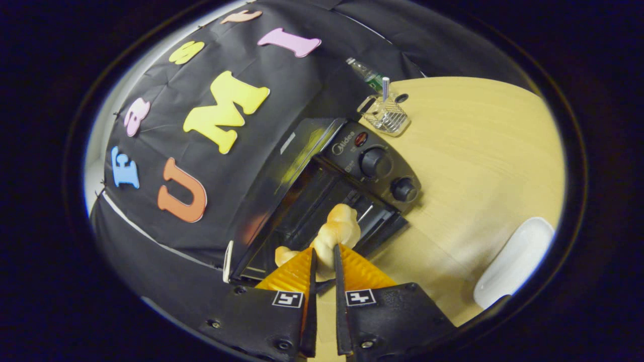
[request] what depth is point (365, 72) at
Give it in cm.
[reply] 38.6 centimetres
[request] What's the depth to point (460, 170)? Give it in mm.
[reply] 185 millimetres
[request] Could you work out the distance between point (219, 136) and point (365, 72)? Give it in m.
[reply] 0.613 metres
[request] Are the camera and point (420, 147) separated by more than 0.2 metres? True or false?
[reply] true
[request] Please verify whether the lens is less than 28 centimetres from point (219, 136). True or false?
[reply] false
